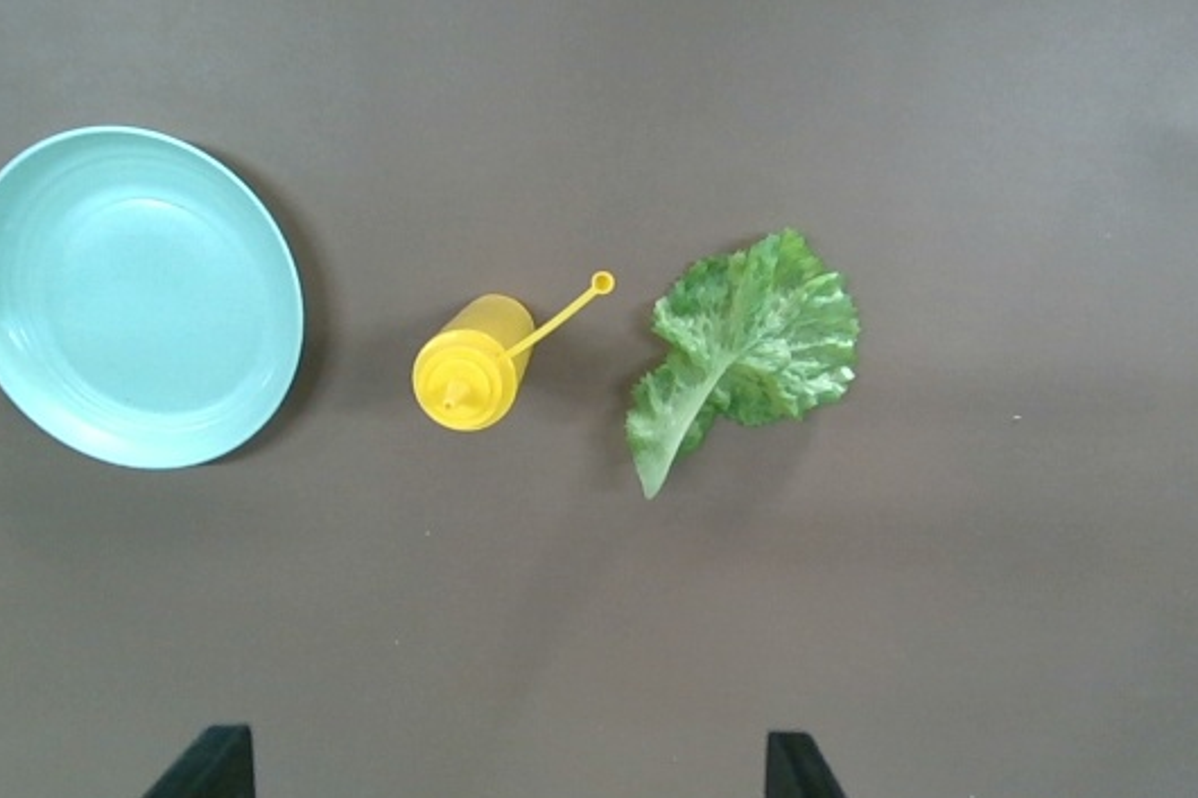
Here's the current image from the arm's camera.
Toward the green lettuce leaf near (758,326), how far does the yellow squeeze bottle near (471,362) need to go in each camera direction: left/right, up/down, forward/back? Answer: 15.4 cm to the right, 3.2 cm up, 12.9 cm forward
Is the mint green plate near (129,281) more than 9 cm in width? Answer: yes
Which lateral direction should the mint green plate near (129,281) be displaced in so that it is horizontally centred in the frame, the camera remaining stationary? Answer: right
